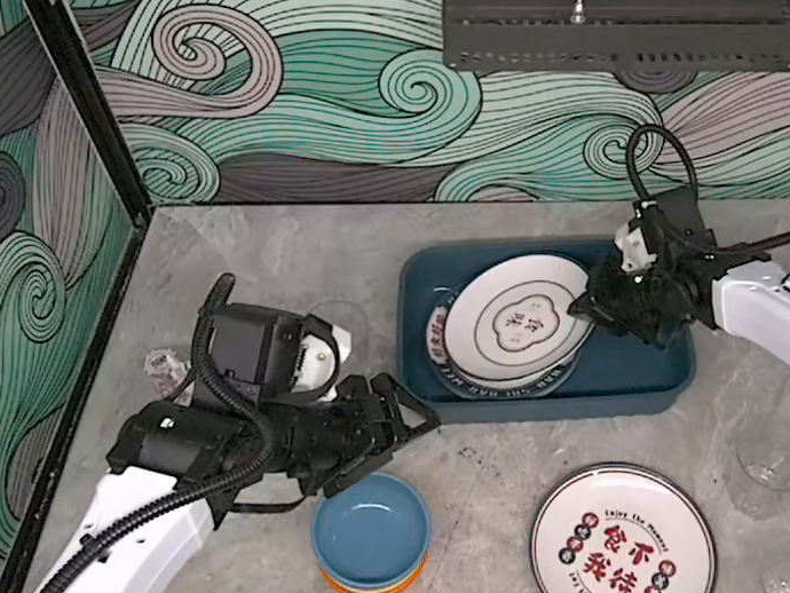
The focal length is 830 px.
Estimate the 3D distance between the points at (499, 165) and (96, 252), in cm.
58.5
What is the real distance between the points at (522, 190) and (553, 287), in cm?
28.4
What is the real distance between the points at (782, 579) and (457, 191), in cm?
70.2
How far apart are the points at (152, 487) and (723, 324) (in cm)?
48.6
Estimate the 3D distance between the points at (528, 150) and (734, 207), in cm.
32.7
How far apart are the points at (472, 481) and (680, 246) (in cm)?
36.8
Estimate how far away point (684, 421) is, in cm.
101.2
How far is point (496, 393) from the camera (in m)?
1.01
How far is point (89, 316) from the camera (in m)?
1.15
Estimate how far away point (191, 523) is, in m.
0.51
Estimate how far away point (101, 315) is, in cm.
117.6
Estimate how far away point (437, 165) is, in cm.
122.1
